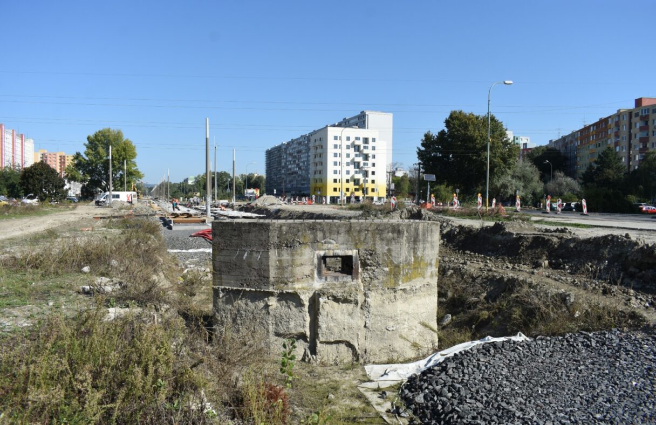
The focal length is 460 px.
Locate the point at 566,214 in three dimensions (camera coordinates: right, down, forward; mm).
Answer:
(16395, 167, 31375)

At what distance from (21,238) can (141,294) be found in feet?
34.8

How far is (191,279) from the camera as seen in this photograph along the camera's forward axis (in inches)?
475

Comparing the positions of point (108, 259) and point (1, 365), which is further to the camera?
point (108, 259)

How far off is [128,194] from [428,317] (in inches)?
2236

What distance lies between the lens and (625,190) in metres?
48.8

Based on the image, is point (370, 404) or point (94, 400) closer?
point (94, 400)

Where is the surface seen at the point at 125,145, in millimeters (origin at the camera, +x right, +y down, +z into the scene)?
(-32809, -10819, 74188)

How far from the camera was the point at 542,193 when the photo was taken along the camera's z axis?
5431cm

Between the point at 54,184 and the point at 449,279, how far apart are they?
4893cm

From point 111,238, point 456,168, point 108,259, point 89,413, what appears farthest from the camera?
point 456,168

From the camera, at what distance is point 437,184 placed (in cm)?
4600

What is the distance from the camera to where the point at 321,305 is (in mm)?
7348

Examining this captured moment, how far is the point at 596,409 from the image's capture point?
5.32 metres

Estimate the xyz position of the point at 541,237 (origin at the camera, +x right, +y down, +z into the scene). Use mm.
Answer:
(6548, 768, 13984)

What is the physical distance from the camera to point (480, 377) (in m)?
6.16

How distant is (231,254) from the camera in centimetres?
733

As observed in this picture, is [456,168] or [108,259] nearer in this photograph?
[108,259]

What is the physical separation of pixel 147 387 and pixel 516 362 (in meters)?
4.99

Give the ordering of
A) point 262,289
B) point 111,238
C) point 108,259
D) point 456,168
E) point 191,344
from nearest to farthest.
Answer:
1. point 191,344
2. point 262,289
3. point 108,259
4. point 111,238
5. point 456,168

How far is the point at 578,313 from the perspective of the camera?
8148mm

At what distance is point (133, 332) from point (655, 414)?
5.99m

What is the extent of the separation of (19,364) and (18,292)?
404 cm
